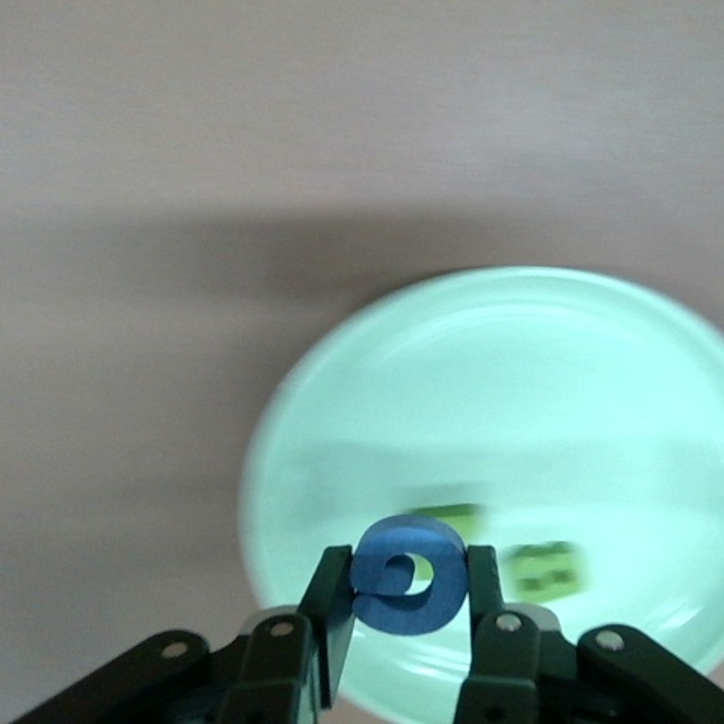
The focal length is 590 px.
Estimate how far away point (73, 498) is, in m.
0.237
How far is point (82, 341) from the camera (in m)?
0.219
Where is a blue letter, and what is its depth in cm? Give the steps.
Position in the image: (409, 573)
Edges: (409, 516), (409, 635)
Apparent size = 635 - 516 = 119 px
Physical size ≈ 3.0 cm
Depth = focal length · physical size / apparent size = 590 · 3.0 / 119 = 14.9 cm
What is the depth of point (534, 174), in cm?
20.4
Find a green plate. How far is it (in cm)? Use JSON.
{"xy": [625, 408], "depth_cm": 22.4}
